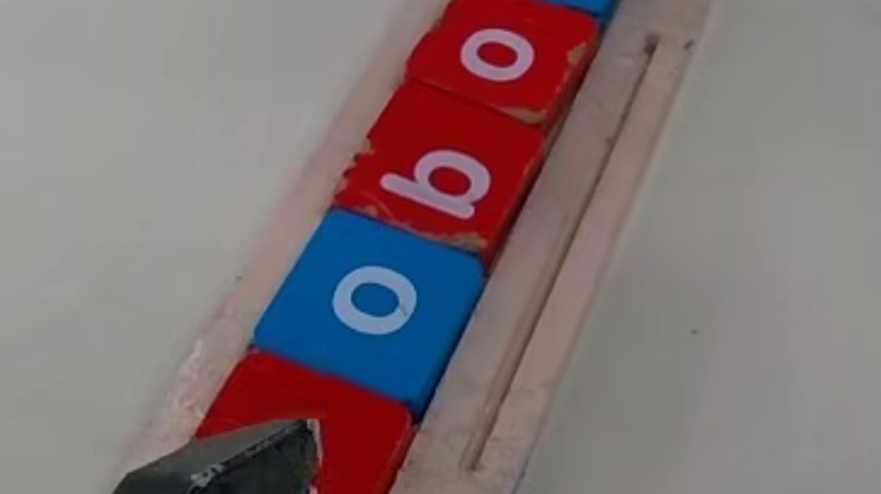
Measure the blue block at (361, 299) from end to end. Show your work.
Actual size ≈ 3.1 cm
Endpoints: (293, 270), (455, 340)
Apparent size = √((455 - 293)² + (340 - 270)²) = 176 px
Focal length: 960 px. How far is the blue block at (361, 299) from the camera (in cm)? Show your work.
Depth = focal length × actual size / apparent size = 960 × 3.1 / 176 = 16.9 cm
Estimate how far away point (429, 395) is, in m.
0.16
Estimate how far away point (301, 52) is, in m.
0.20
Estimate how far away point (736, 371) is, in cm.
17.4
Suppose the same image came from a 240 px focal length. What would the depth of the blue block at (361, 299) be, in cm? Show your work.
Depth = focal length × actual size / apparent size = 240 × 3.1 / 176 = 4.2 cm
